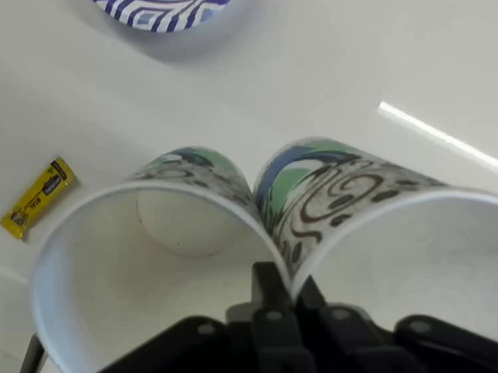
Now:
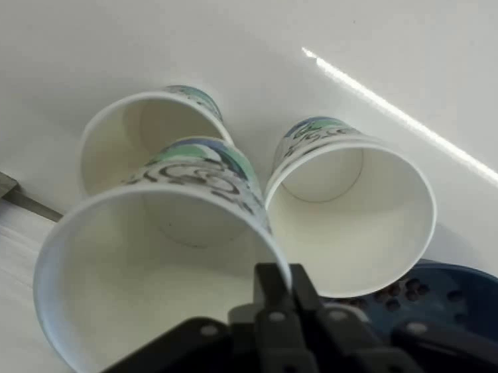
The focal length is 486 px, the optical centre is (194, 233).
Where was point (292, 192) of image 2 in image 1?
hidden
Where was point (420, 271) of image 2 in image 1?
hidden
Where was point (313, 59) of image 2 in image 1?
hidden
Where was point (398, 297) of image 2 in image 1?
out of view
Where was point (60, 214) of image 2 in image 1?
hidden
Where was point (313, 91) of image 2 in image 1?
hidden
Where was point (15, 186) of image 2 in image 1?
hidden
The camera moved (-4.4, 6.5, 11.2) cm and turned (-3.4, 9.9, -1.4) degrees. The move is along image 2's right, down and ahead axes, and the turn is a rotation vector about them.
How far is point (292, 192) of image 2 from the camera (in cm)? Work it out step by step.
Match in image 1: hidden, so can't triangulate
Depth ≈ 36.1 cm
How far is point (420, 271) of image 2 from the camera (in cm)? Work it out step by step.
Match in image 1: hidden, so can't triangulate
Depth ≈ 38.9 cm
